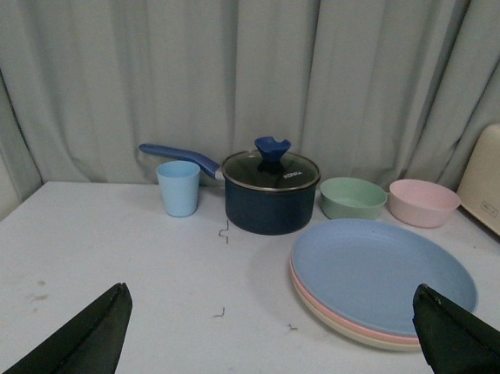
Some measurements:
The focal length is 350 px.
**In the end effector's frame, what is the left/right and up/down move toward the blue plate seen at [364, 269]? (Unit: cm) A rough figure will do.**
right: 18 centimetres, then down: 24 centimetres

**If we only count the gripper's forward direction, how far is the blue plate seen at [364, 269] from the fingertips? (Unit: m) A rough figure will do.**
around 0.31 metres

